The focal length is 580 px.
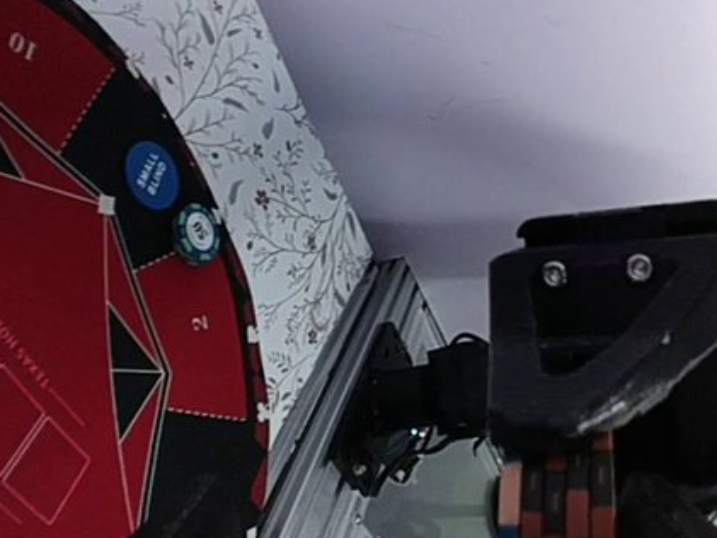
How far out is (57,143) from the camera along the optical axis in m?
0.312

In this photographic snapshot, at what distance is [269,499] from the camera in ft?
1.351

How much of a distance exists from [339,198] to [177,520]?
1.816ft

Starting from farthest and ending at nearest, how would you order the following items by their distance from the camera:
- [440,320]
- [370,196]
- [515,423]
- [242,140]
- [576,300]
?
[440,320] → [370,196] → [242,140] → [576,300] → [515,423]

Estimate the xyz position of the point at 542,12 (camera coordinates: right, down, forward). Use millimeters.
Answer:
(186, -263, 534)

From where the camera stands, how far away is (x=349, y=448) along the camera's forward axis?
0.510m

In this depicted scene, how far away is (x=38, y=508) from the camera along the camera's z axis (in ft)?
0.824

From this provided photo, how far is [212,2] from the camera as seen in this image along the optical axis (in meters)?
0.478

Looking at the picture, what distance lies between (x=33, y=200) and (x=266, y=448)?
241mm

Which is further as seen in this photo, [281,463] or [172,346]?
[281,463]

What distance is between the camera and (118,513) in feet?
0.964

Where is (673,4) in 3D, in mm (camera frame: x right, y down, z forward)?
(318, -268, 486)

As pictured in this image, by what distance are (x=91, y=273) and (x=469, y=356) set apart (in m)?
0.319

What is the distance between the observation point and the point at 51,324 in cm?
28.8

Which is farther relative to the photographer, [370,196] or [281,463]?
[370,196]

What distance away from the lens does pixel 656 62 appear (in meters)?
0.524

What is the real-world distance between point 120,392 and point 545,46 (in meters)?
0.509

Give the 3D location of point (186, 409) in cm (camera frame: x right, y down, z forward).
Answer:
(-11.3, 9.2, 36.4)

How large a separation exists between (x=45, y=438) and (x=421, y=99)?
20.00 inches

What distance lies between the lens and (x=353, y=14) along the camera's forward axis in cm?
59.1

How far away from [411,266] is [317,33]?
314 mm

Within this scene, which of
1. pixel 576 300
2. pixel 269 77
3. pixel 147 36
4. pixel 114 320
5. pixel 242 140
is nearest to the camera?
pixel 576 300

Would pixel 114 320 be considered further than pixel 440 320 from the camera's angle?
No
